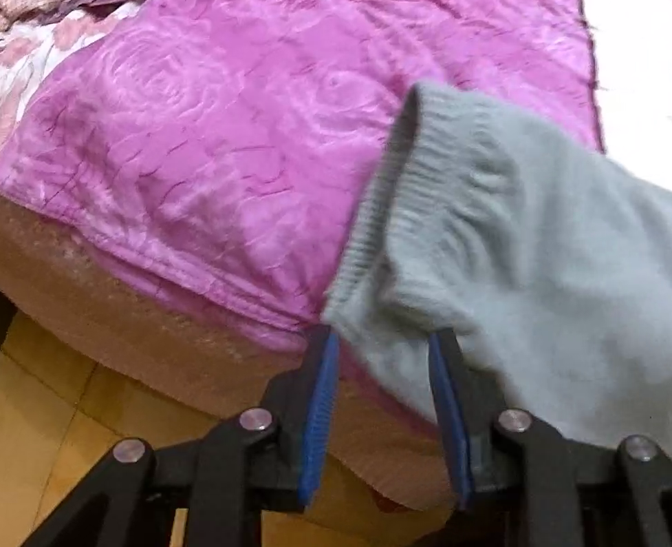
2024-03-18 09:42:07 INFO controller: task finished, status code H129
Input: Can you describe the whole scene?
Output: A black two-fingered gripper with blue pads reaches toward a grey garment with a ribbed band. The garment lies over a shiny pinkish-purple cloth with a rose pattern, on top of a brown covering. Yellowish floor tiles show at the lower left.
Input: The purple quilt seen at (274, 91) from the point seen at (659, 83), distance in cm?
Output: 41.9 cm
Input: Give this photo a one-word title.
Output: Laundry
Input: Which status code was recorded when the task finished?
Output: The recorded status code was H129.
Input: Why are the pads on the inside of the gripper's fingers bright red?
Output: They aren't red; the pads are blue.
